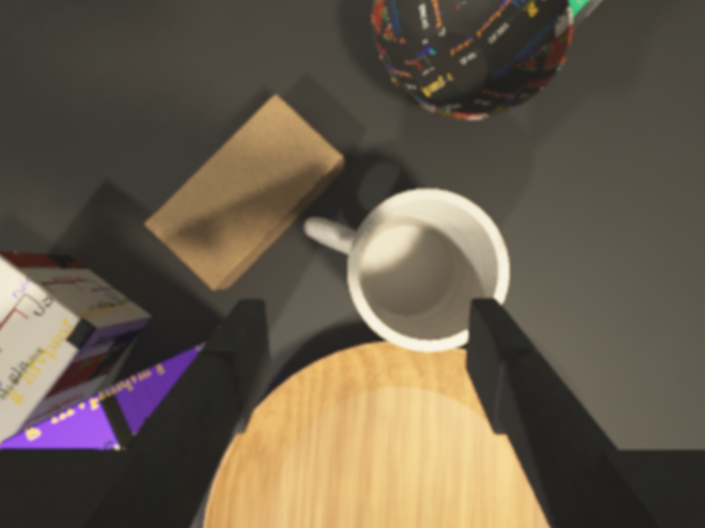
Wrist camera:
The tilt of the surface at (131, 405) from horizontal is 90°.
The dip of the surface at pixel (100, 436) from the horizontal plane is 0°.
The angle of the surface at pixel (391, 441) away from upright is 90°.
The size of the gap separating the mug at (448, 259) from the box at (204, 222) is 1.7 cm.
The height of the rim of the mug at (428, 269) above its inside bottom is 6.9 cm.
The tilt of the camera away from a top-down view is 1°.
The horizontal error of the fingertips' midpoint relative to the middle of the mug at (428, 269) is 3.6 cm.
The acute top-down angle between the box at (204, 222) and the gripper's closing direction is 46°.
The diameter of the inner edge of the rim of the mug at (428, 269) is 6.4 cm.
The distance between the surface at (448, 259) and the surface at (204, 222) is 15.1 cm.
